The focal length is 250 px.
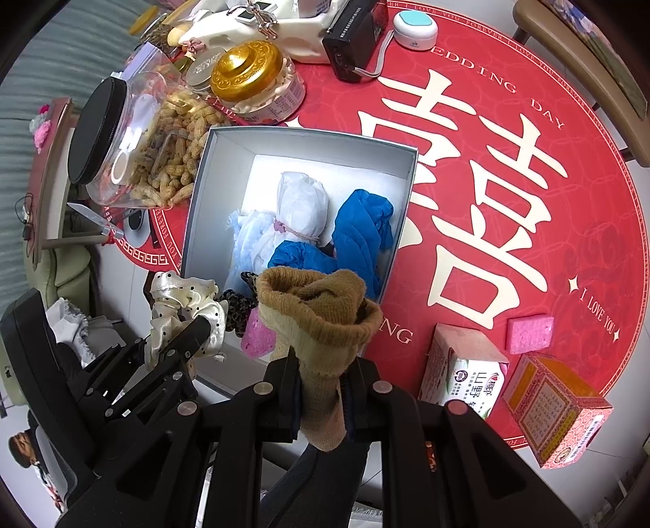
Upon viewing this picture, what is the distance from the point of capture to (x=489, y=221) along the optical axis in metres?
0.236

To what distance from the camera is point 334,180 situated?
27.6 cm

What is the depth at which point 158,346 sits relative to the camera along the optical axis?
0.467 ft

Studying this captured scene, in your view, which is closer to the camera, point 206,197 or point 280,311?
point 280,311

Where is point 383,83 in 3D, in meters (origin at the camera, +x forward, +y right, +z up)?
(0.241, 0.083, 0.247)

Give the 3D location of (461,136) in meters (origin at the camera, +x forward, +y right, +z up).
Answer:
(0.228, 0.171, 0.169)

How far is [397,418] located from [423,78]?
35.8 centimetres

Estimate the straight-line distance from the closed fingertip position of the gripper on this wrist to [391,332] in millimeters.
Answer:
180

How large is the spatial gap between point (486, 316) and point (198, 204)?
35.1 centimetres

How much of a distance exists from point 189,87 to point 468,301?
0.459 metres

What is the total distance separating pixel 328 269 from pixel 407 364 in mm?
169

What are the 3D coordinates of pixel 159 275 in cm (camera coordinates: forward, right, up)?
(15.6, -11.7, 0.2)

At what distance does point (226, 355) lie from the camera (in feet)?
1.057

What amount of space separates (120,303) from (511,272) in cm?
160.8

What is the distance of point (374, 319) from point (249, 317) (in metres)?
0.199

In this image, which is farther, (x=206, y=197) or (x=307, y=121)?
(x=307, y=121)

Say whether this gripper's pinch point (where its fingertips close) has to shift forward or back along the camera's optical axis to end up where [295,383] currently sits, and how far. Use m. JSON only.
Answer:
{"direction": "back", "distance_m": 0.048}

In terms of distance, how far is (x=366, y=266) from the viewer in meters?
0.197

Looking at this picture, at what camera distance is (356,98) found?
25.4 cm

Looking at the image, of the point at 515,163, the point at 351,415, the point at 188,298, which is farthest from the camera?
the point at 515,163

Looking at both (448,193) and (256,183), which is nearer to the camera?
(448,193)

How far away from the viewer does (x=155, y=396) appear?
0.104m

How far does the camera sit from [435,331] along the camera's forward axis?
259 mm

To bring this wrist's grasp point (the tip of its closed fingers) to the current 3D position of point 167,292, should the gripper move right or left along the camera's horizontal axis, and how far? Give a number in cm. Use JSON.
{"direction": "left", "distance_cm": 11.1}

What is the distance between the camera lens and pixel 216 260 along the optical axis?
0.295 metres

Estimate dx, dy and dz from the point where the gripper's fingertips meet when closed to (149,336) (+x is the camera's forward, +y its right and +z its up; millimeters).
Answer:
(18, -123, -6)

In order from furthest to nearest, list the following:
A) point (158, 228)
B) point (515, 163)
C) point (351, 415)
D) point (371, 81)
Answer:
1. point (158, 228)
2. point (371, 81)
3. point (515, 163)
4. point (351, 415)
